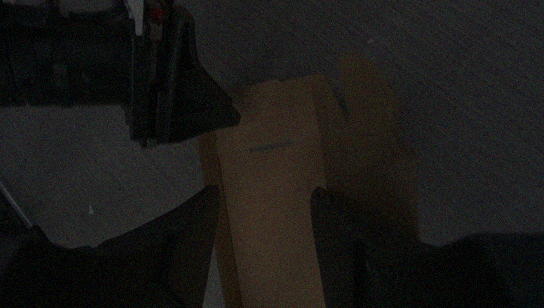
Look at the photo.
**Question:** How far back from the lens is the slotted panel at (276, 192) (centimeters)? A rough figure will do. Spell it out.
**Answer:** thirty centimetres

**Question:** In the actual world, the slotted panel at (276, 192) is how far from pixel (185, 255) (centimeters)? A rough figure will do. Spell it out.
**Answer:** twenty-one centimetres

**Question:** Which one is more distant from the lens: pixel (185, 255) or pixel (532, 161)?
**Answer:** pixel (532, 161)

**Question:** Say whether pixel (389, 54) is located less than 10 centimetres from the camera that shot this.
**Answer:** no

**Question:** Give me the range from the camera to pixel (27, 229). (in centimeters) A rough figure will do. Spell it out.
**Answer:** forty-three centimetres

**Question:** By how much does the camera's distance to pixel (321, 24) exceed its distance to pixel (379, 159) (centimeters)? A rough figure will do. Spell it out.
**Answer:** seventeen centimetres

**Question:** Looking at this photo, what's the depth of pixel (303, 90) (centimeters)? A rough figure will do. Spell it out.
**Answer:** twenty-eight centimetres

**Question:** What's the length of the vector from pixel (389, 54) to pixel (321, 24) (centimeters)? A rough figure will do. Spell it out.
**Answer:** seven centimetres

